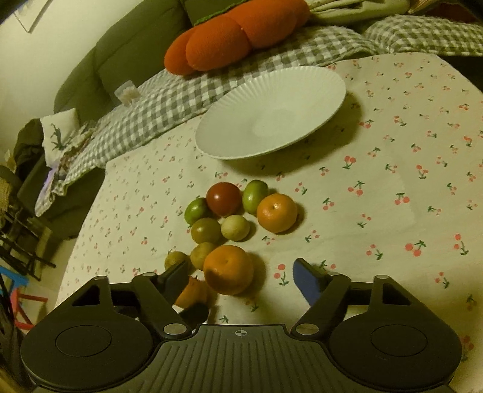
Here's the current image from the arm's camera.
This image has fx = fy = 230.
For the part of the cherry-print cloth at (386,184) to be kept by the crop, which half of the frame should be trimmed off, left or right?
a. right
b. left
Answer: b
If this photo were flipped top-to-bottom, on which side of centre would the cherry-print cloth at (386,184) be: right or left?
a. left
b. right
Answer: b
